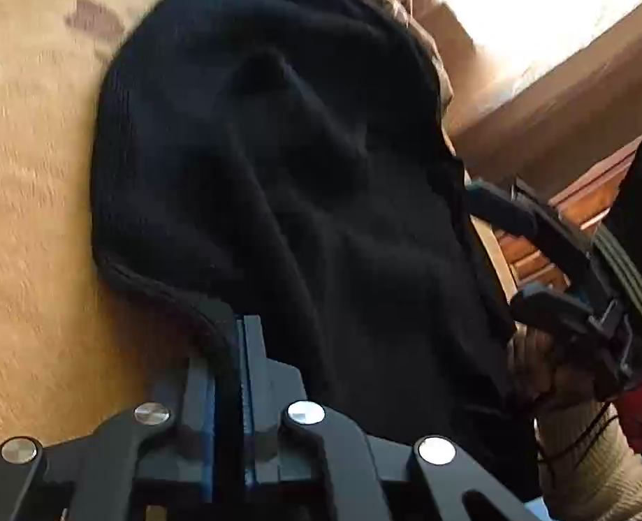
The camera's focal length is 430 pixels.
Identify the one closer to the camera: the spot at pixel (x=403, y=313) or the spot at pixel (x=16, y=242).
the spot at pixel (x=16, y=242)

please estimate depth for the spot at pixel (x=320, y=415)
8.2 centimetres

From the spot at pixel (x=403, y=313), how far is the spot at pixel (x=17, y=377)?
20.8 centimetres

